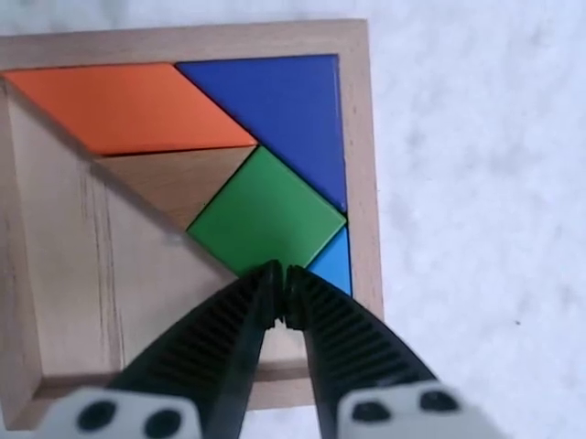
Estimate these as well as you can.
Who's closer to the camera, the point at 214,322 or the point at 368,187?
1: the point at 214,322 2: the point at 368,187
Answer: 1
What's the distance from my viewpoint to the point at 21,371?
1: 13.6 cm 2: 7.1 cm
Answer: 1
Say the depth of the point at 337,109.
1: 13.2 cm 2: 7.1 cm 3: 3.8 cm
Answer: 1
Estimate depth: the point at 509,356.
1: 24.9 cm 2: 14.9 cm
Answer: 2
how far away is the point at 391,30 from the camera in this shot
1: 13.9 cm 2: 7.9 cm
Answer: 1
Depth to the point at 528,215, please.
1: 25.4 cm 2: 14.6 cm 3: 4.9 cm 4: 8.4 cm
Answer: 2
